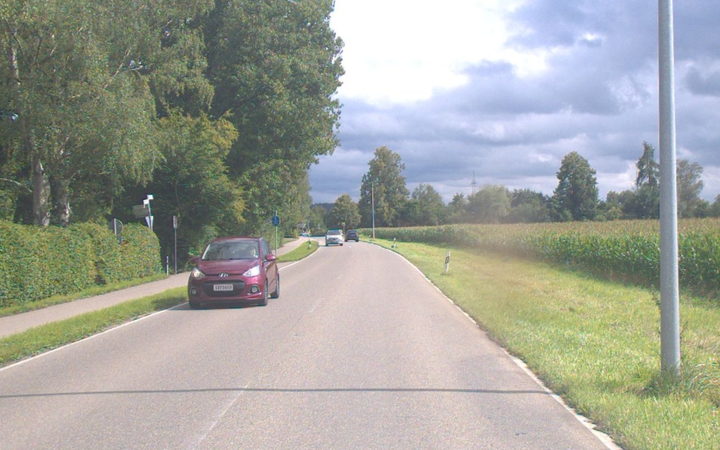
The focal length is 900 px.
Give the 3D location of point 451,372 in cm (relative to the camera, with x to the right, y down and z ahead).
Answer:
(101, 156, 989)

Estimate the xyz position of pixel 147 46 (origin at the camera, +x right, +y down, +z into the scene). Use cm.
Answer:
(-906, -726, 3872)

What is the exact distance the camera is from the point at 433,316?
16.6 m

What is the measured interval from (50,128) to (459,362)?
2428cm

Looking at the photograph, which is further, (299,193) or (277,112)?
(299,193)

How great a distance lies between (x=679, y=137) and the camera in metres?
8.70

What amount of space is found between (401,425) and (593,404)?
1797 millimetres

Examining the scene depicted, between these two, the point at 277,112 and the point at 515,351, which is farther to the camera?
the point at 277,112

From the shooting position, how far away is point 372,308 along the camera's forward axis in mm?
18494

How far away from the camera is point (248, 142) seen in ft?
189

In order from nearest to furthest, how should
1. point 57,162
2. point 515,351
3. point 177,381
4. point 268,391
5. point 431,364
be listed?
1. point 268,391
2. point 177,381
3. point 431,364
4. point 515,351
5. point 57,162

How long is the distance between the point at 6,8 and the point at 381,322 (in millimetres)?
11797

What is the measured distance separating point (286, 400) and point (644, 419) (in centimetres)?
320

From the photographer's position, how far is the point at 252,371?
32.8ft

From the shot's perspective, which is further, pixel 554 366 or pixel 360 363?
pixel 360 363

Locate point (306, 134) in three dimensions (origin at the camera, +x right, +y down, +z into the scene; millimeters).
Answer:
(-3656, -5882, 61314)

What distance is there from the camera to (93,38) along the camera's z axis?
29490 mm

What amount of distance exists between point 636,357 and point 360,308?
8099mm

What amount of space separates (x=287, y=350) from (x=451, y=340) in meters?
2.53

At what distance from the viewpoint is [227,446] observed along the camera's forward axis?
6.52 metres

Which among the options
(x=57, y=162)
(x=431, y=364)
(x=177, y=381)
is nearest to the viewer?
(x=177, y=381)

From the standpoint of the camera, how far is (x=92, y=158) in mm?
39347

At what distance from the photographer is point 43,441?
6790mm
